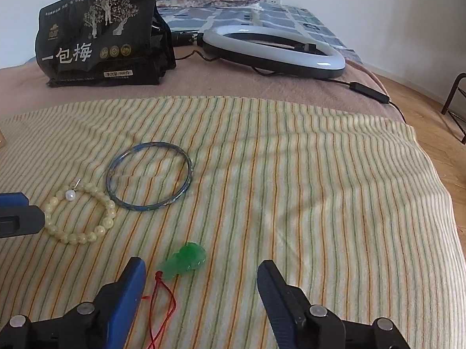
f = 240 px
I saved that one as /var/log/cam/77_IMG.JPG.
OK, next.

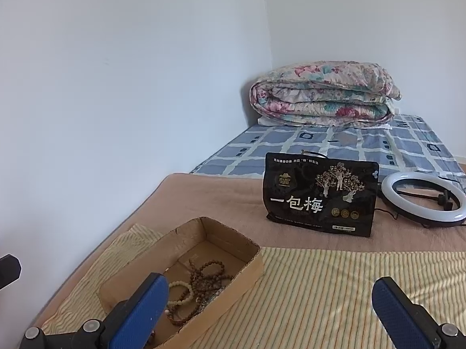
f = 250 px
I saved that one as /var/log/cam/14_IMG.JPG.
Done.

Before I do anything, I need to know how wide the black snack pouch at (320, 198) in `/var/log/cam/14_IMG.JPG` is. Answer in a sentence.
I'd estimate 15 cm.
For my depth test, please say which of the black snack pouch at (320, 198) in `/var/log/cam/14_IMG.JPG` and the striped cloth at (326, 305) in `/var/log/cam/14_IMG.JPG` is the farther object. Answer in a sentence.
That would be the black snack pouch.
